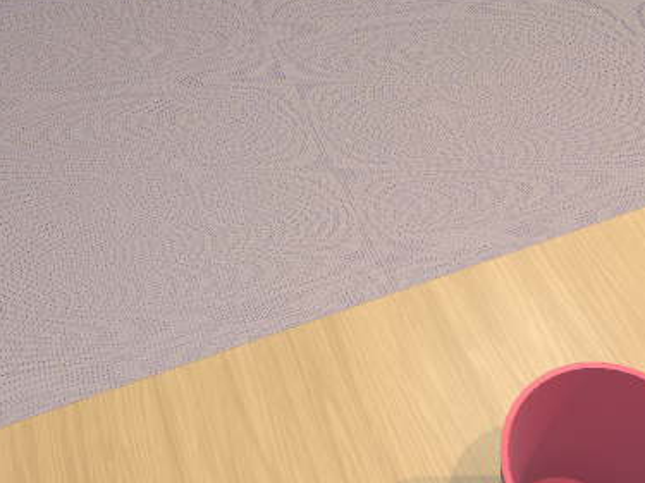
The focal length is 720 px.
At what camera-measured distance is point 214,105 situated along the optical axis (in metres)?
1.641

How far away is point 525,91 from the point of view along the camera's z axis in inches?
62.93

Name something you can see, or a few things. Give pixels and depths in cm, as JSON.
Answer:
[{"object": "cup", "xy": [604, 478], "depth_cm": 36.2}]

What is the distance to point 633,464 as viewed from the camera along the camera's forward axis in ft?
1.107

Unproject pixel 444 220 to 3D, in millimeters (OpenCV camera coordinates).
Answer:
(238, -40, 1386)

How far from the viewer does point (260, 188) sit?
147.7 cm

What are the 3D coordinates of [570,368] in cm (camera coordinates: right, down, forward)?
(11.0, 5.7, 31.0)

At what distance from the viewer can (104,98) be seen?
5.515ft

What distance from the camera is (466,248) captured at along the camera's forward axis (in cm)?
134.1

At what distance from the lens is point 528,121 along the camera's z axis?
1540 millimetres

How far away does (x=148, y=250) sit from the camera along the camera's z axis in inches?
55.10
